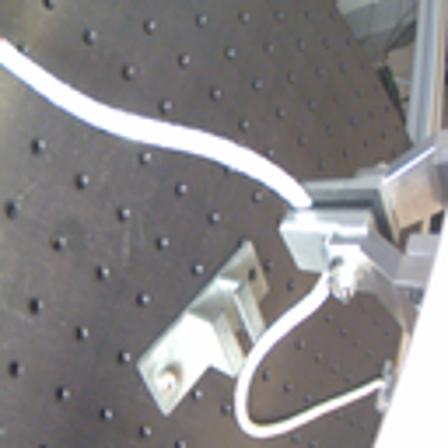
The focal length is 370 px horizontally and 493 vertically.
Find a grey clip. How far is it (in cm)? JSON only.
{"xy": [215, 327], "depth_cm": 17.7}
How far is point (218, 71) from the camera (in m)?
0.212
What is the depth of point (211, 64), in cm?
20.9
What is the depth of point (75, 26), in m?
0.161
